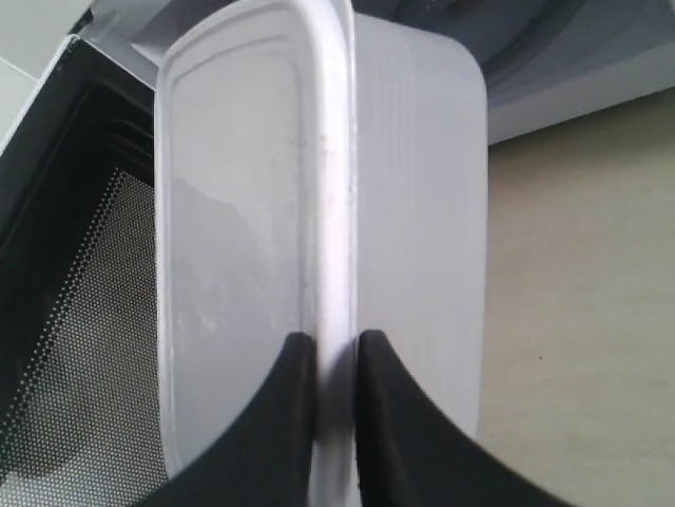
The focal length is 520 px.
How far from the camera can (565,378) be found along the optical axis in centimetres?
28.1

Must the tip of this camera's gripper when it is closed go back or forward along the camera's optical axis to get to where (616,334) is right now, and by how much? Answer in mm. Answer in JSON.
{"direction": "forward", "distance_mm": 154}

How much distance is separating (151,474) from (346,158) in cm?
28.7

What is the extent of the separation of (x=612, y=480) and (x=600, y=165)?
0.182m

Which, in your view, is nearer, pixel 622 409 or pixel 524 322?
pixel 622 409

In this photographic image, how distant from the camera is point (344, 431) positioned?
106mm

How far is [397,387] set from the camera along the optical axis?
9.1 centimetres

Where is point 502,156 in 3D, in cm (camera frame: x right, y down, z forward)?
(12.4, -5.6, 39.0)

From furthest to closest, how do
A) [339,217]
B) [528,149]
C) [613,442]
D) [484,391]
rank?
[528,149] > [484,391] > [613,442] > [339,217]

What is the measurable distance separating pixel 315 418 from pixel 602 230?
261mm

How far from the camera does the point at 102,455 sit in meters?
0.306

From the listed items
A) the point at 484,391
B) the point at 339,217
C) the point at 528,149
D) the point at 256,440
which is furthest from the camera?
the point at 528,149

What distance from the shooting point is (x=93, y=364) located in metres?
0.316

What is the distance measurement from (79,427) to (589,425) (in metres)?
0.277

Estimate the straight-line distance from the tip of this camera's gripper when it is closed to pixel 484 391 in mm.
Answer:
217

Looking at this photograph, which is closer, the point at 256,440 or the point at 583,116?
the point at 256,440

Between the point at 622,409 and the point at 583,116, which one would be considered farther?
the point at 583,116

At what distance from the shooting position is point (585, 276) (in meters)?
0.300

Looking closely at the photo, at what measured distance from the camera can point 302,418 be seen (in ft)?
0.275

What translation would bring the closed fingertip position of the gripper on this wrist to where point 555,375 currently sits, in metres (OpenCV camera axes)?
(0.118, 0.045, 0.165)

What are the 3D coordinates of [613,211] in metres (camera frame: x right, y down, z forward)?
(0.163, -0.012, 0.308)

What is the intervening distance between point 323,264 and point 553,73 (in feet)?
0.897

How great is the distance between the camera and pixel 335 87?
11.5 centimetres

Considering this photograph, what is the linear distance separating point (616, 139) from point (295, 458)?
327 mm

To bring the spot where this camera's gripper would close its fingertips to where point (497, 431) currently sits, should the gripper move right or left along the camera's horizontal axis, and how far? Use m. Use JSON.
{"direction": "right", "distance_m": 0.089}

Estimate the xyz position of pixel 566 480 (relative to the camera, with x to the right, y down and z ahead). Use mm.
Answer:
(113, 121, 257)

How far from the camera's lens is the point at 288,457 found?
0.071 metres
